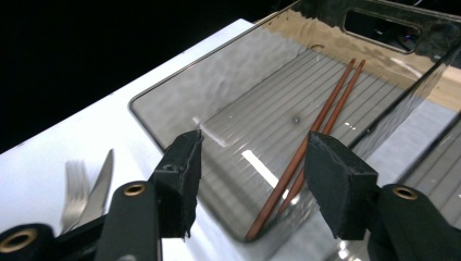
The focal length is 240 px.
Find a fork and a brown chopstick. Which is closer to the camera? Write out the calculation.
Fork: at (77, 188), depth ≈ 23.3 cm
Brown chopstick: at (277, 193), depth ≈ 20.6 cm
Comparison: 20.6 < 23.3
Answer: brown chopstick
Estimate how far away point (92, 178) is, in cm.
24.9
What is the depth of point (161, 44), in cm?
43.4
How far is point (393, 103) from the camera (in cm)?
15.4
